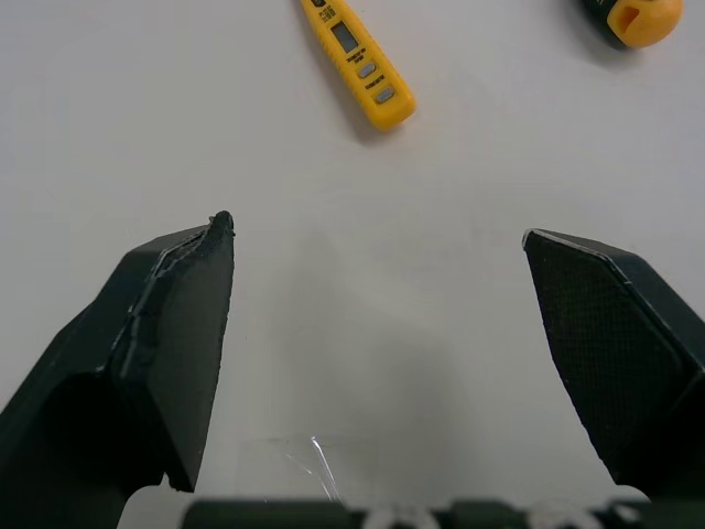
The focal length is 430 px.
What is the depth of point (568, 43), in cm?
17.0
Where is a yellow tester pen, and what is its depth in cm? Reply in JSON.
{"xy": [382, 94], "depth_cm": 15.9}
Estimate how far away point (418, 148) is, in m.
0.15
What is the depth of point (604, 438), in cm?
6.9
